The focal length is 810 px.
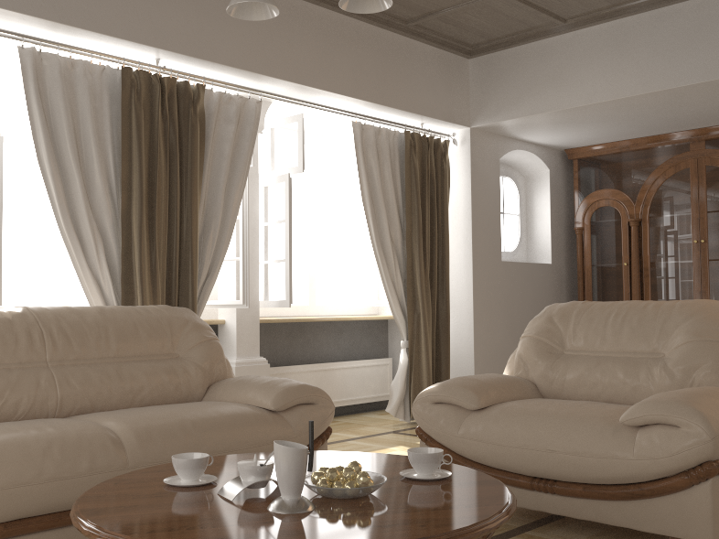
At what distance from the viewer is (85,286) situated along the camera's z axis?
4.27 m

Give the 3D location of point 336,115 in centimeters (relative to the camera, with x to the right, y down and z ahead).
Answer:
(-17, -114, 604)

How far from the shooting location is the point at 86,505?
2014 mm

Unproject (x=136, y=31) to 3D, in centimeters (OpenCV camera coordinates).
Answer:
(-119, -127, 431)

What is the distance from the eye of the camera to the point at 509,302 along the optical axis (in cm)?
683

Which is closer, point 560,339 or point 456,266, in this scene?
point 560,339

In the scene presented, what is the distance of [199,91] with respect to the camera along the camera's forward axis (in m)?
4.72

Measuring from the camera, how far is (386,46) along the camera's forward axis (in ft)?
19.0

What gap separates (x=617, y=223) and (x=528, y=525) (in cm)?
446

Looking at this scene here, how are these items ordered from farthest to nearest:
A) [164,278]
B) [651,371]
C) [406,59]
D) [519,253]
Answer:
[519,253], [406,59], [164,278], [651,371]

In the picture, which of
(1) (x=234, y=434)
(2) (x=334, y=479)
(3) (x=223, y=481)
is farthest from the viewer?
(1) (x=234, y=434)

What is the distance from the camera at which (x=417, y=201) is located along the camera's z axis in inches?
240

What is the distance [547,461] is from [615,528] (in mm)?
431

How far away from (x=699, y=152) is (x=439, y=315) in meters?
2.55

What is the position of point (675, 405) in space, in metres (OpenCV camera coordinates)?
(1.09, 0.47, 2.82)

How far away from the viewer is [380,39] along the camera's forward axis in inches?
227

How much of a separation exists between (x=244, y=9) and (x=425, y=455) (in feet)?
4.90

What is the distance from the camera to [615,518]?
2.96 meters

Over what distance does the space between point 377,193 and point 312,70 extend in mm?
1090

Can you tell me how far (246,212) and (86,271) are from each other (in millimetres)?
1298

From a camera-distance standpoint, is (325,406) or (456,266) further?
(456,266)

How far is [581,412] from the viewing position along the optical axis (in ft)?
10.3

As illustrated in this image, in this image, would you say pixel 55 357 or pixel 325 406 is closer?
pixel 55 357
